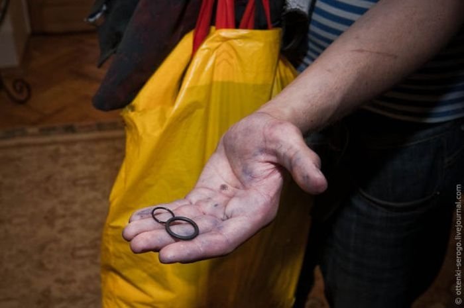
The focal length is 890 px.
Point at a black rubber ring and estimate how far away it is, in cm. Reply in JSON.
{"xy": [179, 236], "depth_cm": 75.1}
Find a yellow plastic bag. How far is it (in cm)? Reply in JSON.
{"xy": [177, 167], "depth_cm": 94.8}
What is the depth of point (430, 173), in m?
0.927
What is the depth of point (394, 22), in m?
0.800
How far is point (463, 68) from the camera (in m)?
0.882
